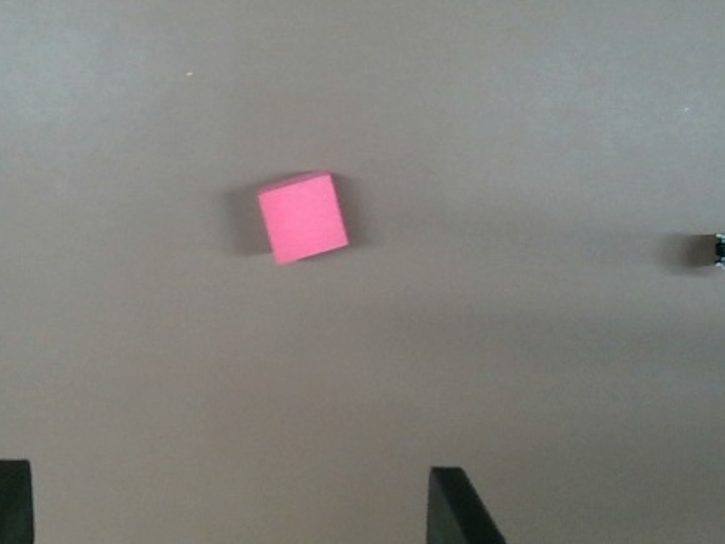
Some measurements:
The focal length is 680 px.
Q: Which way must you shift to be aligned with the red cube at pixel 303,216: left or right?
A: Should be right.
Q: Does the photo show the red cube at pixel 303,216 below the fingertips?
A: No.
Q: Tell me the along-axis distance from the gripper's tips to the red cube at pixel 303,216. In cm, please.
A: 38.1cm from the fingertips.
